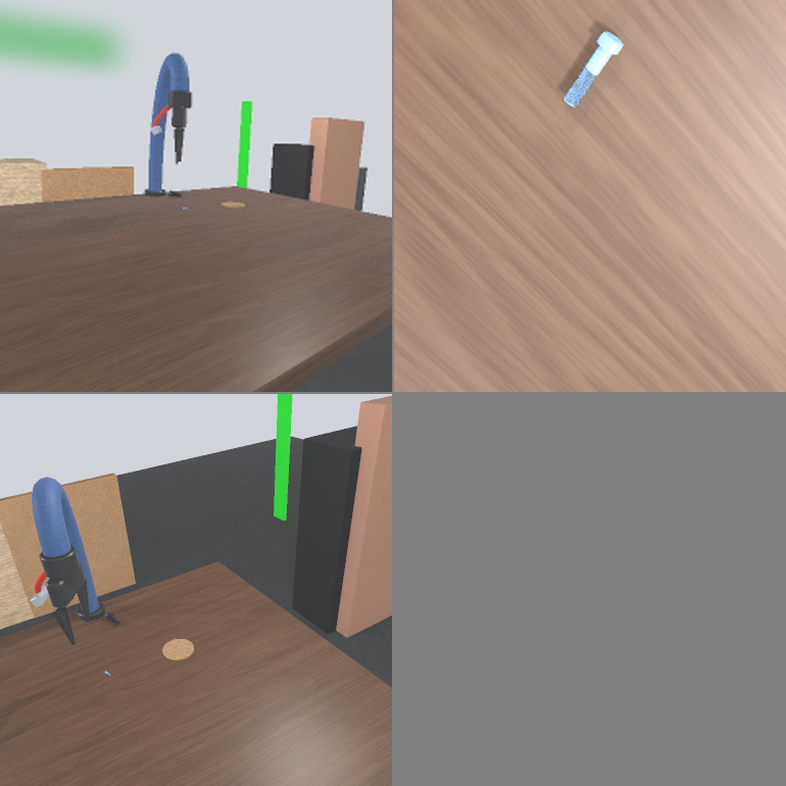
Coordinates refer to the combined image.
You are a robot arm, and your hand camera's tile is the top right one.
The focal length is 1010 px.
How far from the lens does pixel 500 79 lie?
266mm

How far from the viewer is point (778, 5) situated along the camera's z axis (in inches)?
10.38

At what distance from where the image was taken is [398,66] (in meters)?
0.26

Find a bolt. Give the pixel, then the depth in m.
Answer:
(593, 66), 0.261 m

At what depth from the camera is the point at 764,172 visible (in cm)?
28.6

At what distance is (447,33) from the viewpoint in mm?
259
